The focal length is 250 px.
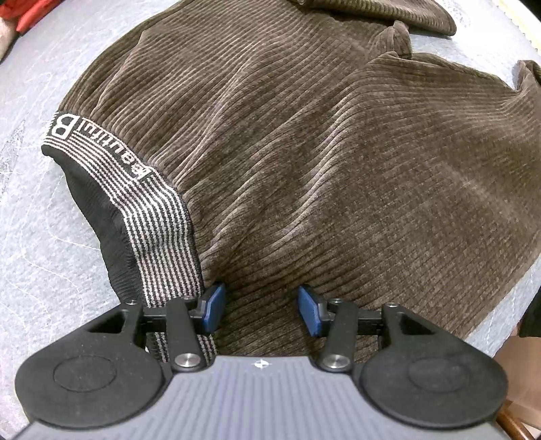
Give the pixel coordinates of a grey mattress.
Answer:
(30, 209)

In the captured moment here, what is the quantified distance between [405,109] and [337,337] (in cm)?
19.4

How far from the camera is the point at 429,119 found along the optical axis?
17.8 centimetres

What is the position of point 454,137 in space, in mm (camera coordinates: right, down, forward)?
(176, -83, 179)

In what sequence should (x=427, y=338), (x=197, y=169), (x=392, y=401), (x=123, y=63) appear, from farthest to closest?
1. (x=123, y=63)
2. (x=197, y=169)
3. (x=427, y=338)
4. (x=392, y=401)

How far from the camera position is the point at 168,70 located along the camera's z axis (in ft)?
0.624

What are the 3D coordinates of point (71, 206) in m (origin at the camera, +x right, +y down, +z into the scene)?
(-0.170, -0.019, 0.177)

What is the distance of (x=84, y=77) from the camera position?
0.183 meters

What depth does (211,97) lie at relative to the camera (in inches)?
7.12

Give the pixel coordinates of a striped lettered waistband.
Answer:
(135,189)

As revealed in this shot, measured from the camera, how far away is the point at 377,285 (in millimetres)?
155

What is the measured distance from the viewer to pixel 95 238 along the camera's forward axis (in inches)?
6.81

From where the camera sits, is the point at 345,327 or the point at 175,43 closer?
the point at 345,327

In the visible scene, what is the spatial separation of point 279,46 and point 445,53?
0.243m

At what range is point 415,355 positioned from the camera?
58mm

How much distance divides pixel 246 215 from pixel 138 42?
0.234 m

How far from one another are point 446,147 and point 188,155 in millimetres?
217

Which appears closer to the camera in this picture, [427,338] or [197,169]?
[427,338]

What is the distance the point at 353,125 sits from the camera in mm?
165
